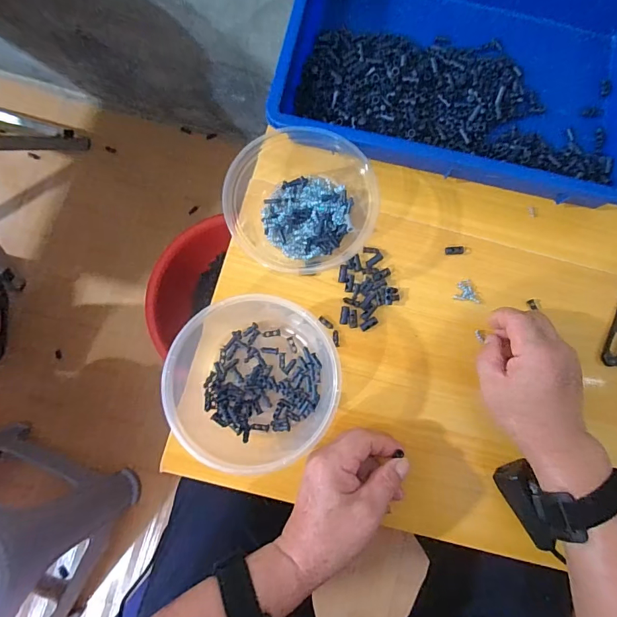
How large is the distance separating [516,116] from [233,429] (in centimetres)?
43.1

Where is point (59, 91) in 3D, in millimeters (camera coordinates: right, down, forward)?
(-576, -518, 1030)

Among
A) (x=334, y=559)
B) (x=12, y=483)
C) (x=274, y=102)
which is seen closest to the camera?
(x=334, y=559)

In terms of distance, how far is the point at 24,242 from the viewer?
3.268 ft

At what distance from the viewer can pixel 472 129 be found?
405mm

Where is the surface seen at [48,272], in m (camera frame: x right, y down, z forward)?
(-0.559, -0.084, 0.977)

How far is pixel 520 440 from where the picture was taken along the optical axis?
1.055 feet

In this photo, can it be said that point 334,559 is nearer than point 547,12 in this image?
Yes

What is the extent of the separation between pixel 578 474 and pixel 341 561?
0.632 ft

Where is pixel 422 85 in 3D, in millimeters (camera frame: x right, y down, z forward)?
(125, -238, 411)

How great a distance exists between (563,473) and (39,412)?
1012mm

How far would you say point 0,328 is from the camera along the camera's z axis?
0.944m

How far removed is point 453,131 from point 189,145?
0.780m

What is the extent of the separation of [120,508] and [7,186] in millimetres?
825

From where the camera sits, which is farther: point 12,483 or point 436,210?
point 12,483

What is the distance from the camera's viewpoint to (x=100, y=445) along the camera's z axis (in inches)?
37.55

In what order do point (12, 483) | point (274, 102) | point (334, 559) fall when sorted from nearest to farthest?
point (334, 559), point (274, 102), point (12, 483)

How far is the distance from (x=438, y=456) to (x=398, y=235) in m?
0.224

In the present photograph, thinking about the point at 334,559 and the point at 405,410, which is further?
the point at 405,410

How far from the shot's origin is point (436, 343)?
39.4 cm

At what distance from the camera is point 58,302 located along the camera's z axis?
96.0 cm

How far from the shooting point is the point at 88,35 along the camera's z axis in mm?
808

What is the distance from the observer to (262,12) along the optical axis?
0.592 m
